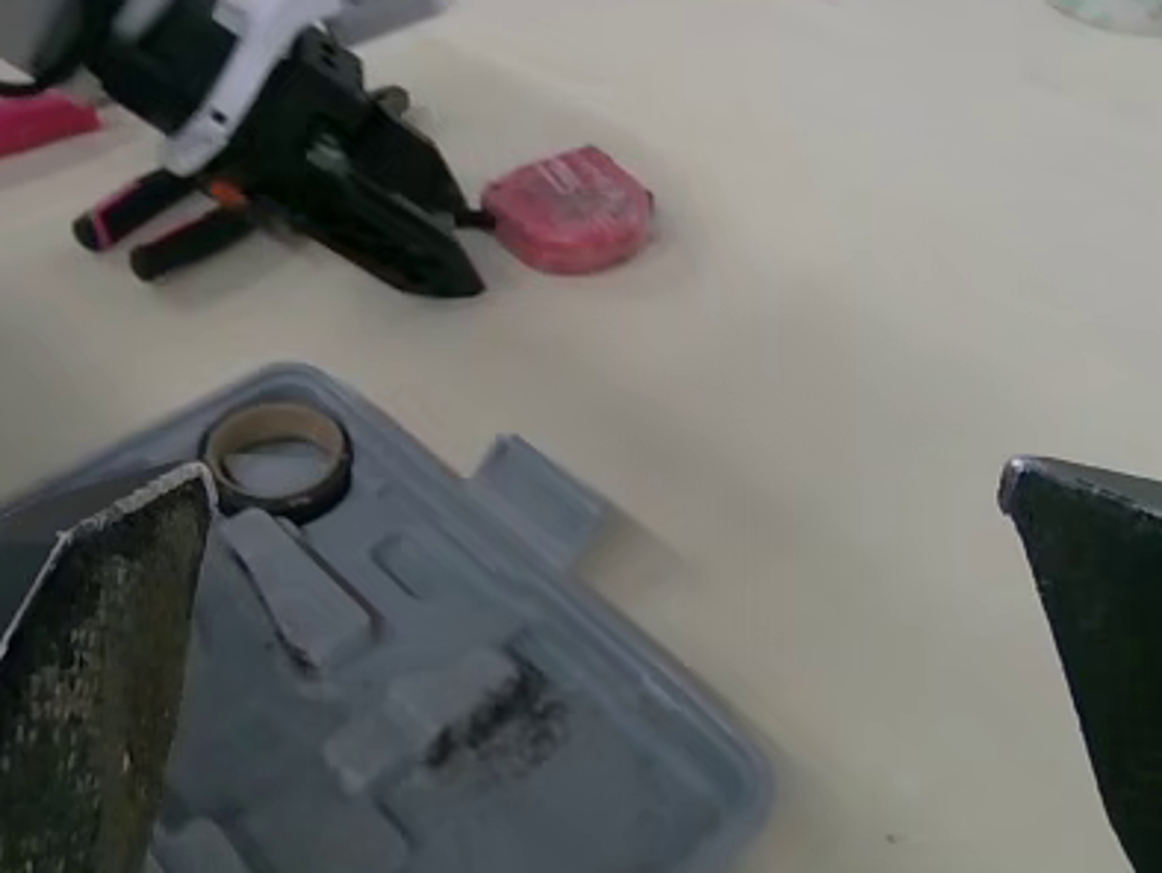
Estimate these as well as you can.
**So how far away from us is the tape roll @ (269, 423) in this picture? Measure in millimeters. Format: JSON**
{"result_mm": 344}

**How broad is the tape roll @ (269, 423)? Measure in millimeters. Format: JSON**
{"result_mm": 44}

